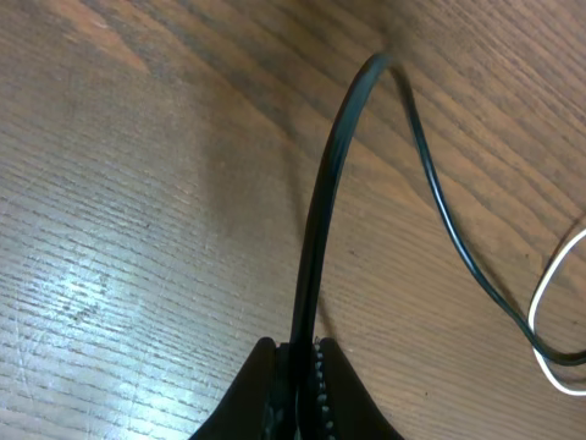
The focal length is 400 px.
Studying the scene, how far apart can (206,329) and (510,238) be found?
7.01 inches

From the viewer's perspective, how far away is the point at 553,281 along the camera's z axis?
242 mm

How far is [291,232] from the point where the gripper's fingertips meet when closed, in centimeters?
10.5

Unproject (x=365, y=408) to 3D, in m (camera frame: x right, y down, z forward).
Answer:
(0.012, 0.030, 0.063)

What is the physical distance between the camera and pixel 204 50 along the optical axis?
0.570 ft

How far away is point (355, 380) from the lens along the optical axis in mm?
73

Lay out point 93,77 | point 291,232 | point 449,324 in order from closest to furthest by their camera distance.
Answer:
1. point 93,77
2. point 291,232
3. point 449,324

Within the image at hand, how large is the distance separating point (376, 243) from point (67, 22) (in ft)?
0.56

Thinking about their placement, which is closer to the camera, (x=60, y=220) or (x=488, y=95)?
(x=60, y=220)

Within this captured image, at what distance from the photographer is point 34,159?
0.17 meters

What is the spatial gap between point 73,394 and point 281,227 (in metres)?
0.12

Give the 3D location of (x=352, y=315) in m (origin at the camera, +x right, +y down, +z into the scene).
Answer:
(0.032, 0.051, 0.212)

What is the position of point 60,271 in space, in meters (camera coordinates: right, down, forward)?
(-0.102, 0.023, 0.174)

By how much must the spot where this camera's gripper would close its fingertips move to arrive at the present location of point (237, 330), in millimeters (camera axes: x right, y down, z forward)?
(-28, 21, 102)

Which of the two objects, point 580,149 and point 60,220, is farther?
point 580,149

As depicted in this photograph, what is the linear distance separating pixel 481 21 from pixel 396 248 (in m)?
0.13

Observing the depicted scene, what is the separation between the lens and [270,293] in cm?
19.9

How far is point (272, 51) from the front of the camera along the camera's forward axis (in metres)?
0.18

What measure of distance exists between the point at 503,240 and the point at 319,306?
0.379 ft

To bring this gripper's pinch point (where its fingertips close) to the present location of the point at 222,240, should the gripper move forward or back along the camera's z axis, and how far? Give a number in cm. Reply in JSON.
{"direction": "forward", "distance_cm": 9.4}

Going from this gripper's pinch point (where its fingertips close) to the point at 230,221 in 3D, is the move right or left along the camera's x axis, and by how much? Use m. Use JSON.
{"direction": "left", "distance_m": 0.030}

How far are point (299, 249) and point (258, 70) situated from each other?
0.09 m

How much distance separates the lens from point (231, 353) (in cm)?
19.9

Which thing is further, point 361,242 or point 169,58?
point 361,242

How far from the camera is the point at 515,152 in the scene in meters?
0.22

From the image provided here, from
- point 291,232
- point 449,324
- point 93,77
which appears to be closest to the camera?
point 93,77

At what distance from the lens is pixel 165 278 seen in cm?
18.5
